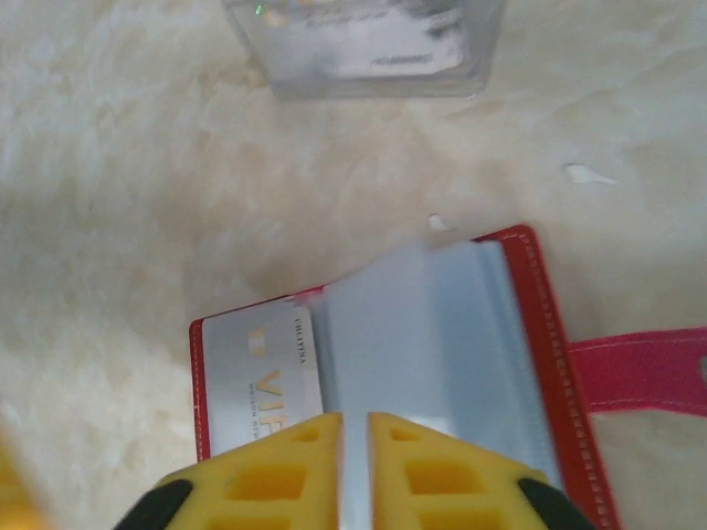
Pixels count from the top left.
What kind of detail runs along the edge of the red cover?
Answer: A line of light-coloured stitching runs along the edge of the red cover.
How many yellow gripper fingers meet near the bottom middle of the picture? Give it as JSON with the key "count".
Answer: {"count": 2}
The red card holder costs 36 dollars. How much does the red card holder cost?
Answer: The red card holder costs 36 dollars.
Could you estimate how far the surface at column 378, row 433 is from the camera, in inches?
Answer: 3 inches
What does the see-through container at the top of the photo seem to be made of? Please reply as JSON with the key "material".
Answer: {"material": "clear plastic"}
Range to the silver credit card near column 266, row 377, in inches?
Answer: 7 inches
